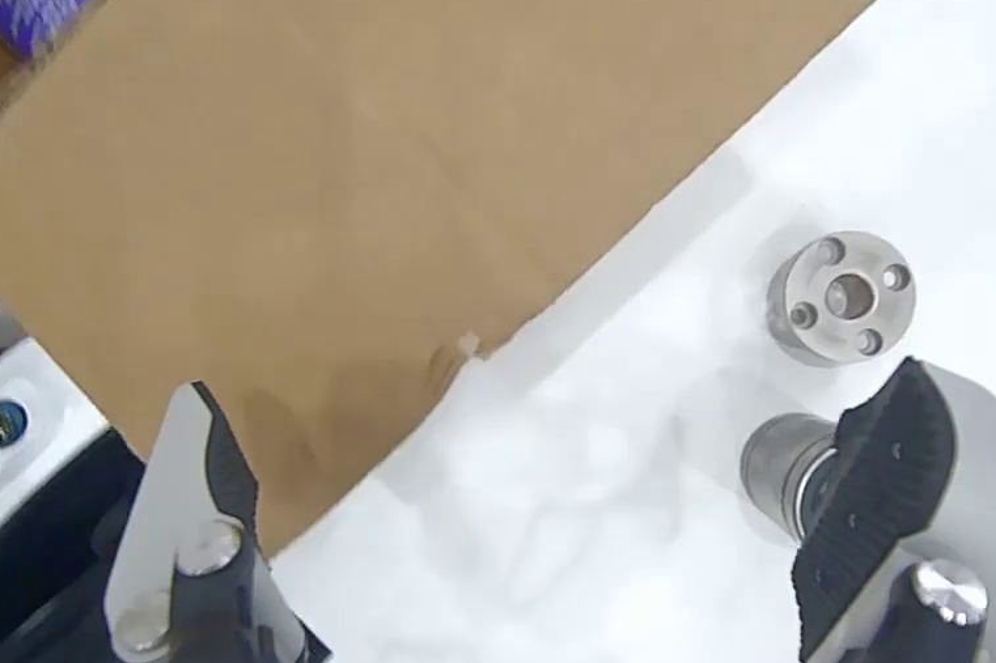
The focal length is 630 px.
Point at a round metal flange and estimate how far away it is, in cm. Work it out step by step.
Location: (843, 298)
Endpoints: (767, 298), (914, 298)
Size in the image = 914 - 767 = 147 px
True size ≈ 6.3 cm
Depth = focal length * true size / size in the image = 630 * 6.3 / 147 = 27.0 cm
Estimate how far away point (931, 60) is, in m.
0.28
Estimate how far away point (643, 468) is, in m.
0.30
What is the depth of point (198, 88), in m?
0.15
